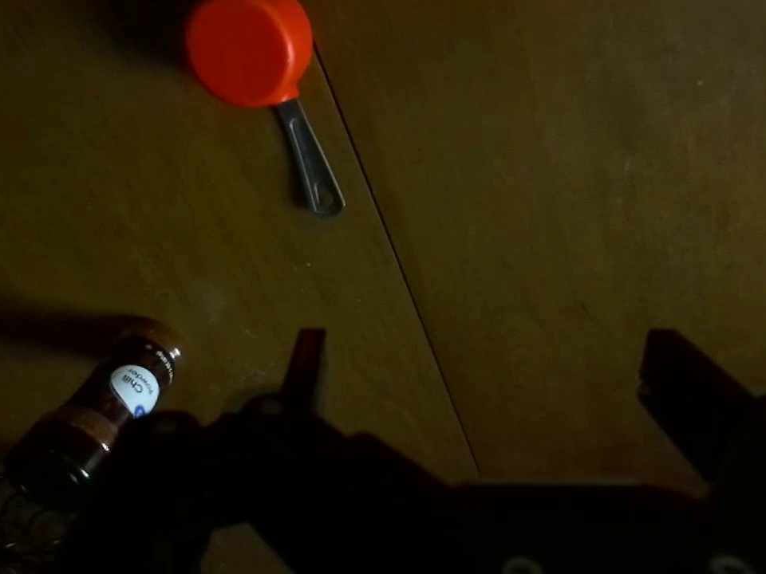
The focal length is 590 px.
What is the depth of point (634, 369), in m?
0.35
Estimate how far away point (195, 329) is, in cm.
38.4
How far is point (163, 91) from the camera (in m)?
0.31
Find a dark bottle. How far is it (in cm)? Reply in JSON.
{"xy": [53, 461], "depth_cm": 29.2}
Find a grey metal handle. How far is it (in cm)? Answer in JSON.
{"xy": [325, 202], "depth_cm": 32.5}
